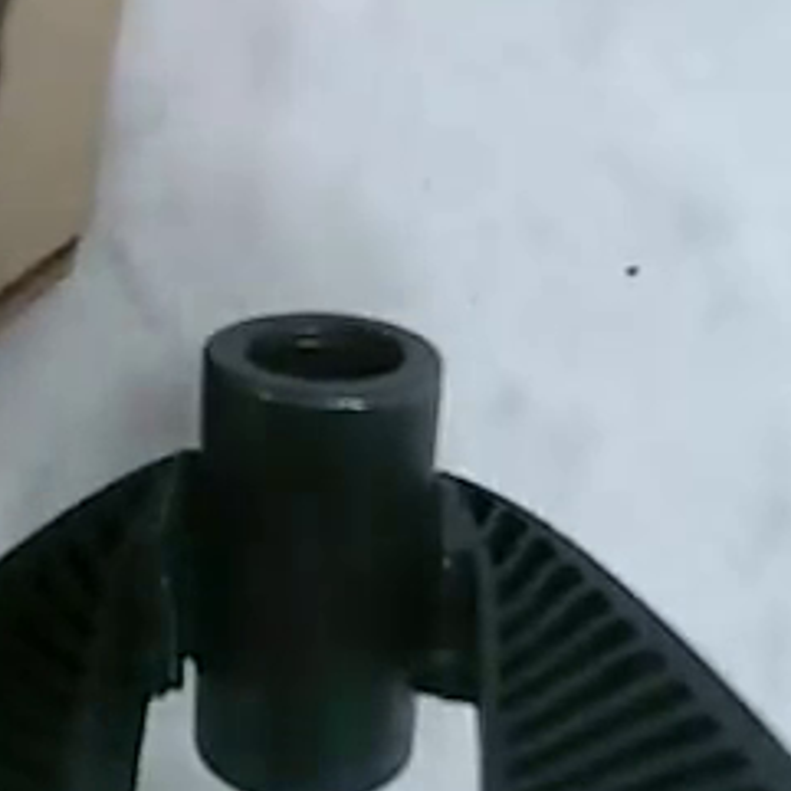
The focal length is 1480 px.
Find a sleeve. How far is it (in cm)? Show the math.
Location: (320, 448)
Edges: (196, 566), (458, 549)
Size in pixels = √((458 - 196)² + (566 - 549)²) = 263 px
Physical size ≈ 2.1 cm
Depth = focal length × physical size / size in pixels = 1480 × 2.1 / 263 = 11.8 cm
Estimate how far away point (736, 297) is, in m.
0.126
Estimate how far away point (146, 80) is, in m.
0.125
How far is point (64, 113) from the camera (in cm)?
10.9
